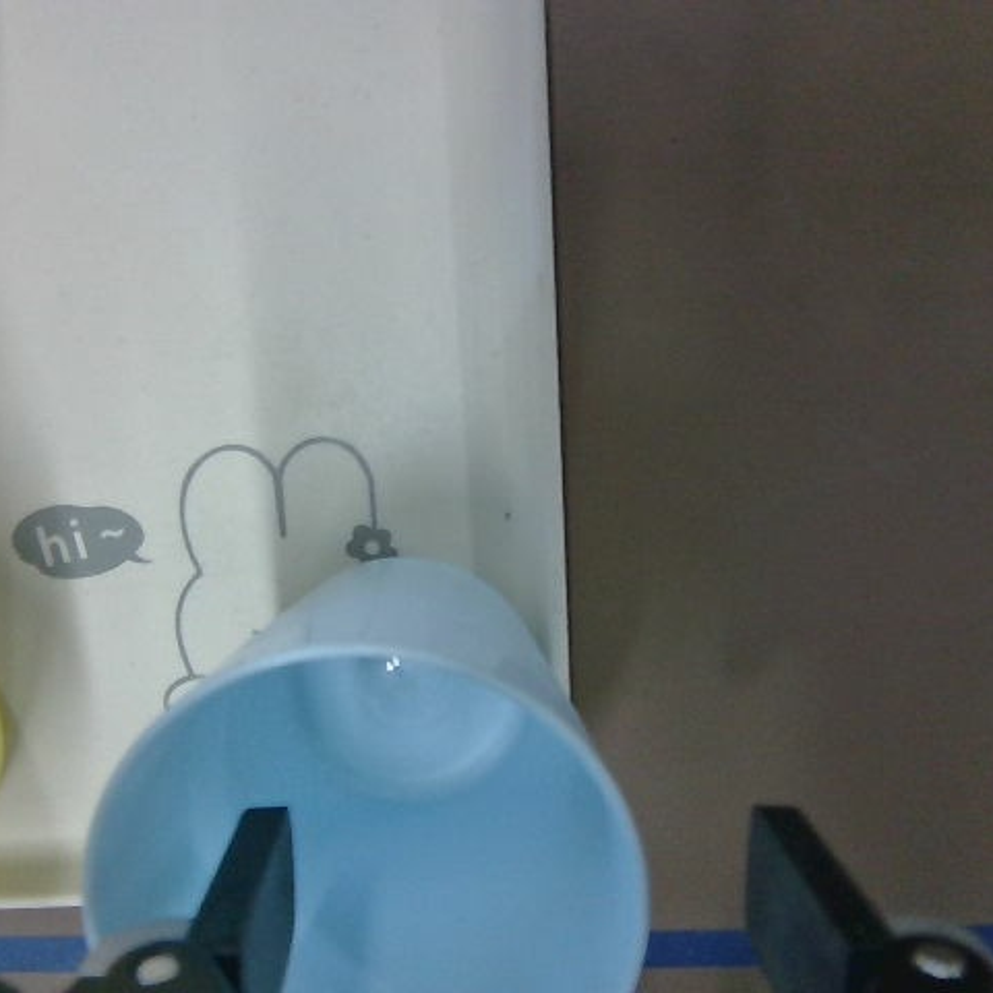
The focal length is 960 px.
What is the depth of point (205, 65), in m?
0.185
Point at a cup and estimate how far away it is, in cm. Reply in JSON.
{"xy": [396, 712], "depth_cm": 21.2}
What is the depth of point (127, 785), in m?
0.130
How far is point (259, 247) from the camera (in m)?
0.192
